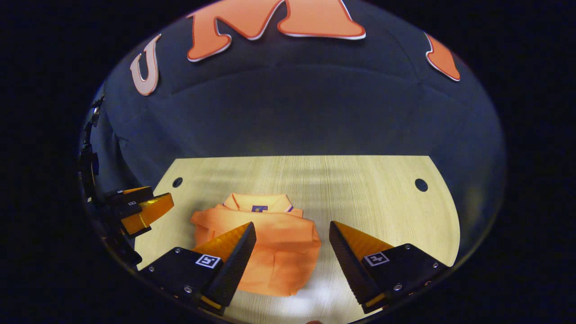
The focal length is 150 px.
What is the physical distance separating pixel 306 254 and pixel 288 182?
222 mm

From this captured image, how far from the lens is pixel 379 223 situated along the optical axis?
0.841 feet

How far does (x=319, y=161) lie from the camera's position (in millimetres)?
435

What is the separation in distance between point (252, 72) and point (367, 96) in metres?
0.254

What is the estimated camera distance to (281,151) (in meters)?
0.450

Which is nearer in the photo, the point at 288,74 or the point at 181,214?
the point at 288,74

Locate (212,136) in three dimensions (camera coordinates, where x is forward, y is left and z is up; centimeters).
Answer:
(41.5, 24.7, 10.8)

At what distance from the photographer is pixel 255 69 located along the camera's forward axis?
22.9 cm

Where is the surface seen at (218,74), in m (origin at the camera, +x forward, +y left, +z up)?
(0.233, 0.160, 0.236)

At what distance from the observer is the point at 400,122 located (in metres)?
0.281

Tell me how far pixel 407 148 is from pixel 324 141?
0.979 ft

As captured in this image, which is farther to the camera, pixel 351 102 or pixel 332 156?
pixel 332 156

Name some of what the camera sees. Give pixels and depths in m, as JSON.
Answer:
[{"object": "shirt", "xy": [265, 243], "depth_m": 0.262}]

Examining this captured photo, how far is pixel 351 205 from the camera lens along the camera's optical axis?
0.309m

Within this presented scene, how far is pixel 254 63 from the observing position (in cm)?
21.5

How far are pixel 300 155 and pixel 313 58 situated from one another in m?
0.321

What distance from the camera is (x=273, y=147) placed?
43.7 cm

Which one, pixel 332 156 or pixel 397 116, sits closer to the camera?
pixel 397 116
